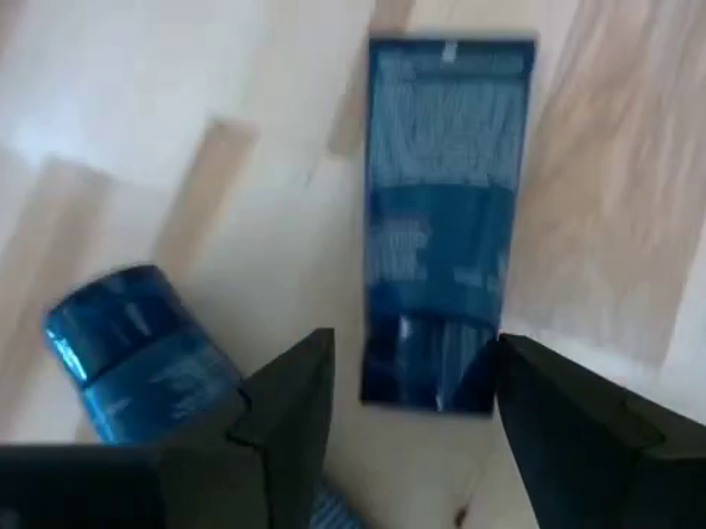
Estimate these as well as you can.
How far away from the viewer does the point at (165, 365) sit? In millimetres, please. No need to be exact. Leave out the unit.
106
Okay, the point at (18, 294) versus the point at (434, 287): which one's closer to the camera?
point at (434, 287)
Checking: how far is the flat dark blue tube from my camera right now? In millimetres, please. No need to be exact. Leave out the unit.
102
